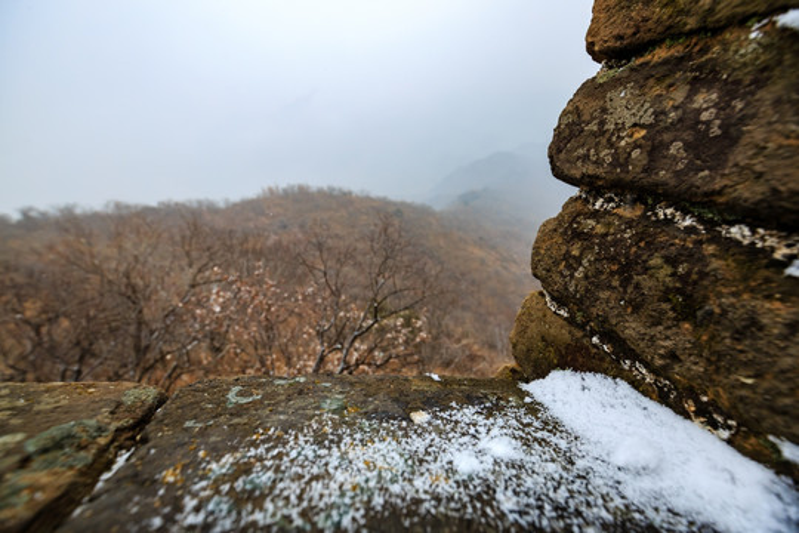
<question>Which is nearer to us in this shot, the brown rock at <567, 348> or point <771, 317>?</question>
<answer>point <771, 317></answer>
<question>How far is the stone block at <694, 128> from me, looking through this camera?</question>
<answer>44.6 cm</answer>
<question>What's the camera depth reading for point <676, 96>?</question>
<answer>46.8 cm</answer>
<question>Tell me the distance from the viewpoint to point <682, 256>.</question>
<answer>46.0 cm</answer>
<question>What is the Euclidean distance between the stone block at <694, 128> and the brown rock at <567, 348>?</question>
<answer>35.6 cm</answer>
<question>how far away is point <730, 224> from the camera in this shot</question>
<answer>43.7 cm</answer>
